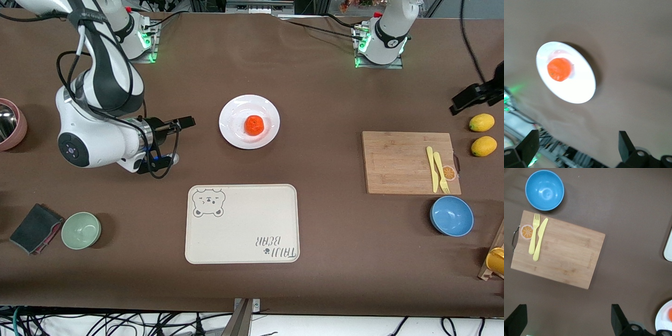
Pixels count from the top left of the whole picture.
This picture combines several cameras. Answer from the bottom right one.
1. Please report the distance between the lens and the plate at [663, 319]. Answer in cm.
The plate at [663, 319] sits about 64.4 centimeters away.
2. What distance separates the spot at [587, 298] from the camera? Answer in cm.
Its depth is about 61.4 centimeters.
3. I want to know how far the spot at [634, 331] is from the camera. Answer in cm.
Roughly 10.1 centimeters from the viewpoint.
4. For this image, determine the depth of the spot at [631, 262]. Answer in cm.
60.7 centimeters or so.
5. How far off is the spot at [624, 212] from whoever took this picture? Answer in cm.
Estimated at 57.6 centimeters.
